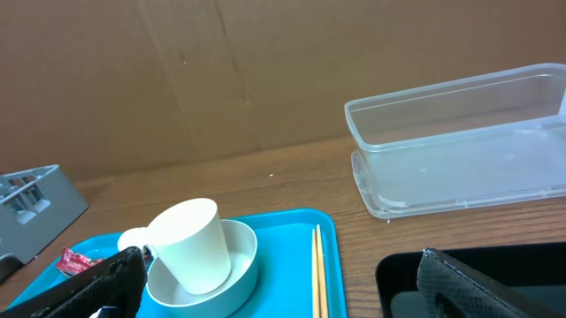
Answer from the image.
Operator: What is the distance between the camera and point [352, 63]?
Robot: Point [352, 63] sits about 55.2cm away.
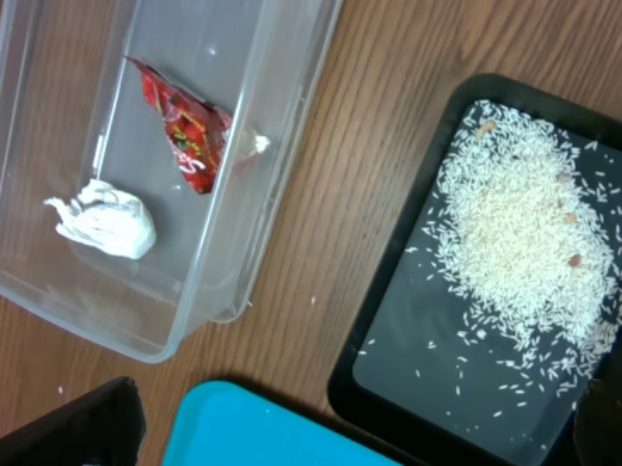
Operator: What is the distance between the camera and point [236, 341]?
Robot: Point [236, 341] sits about 41.6cm away.
